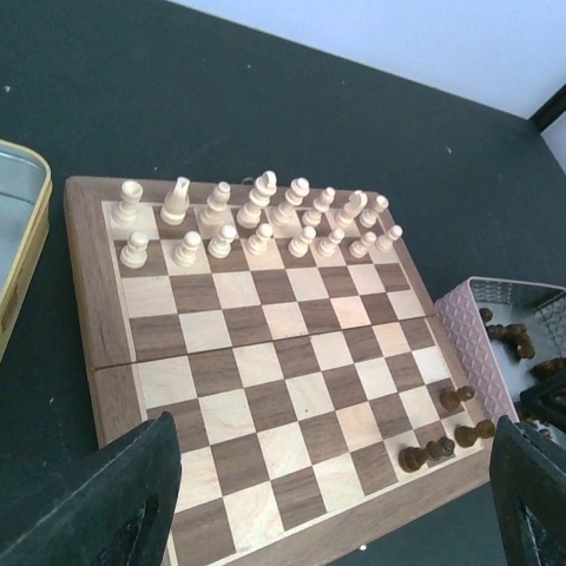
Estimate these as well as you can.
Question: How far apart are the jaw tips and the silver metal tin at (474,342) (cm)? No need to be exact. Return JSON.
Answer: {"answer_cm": 35}

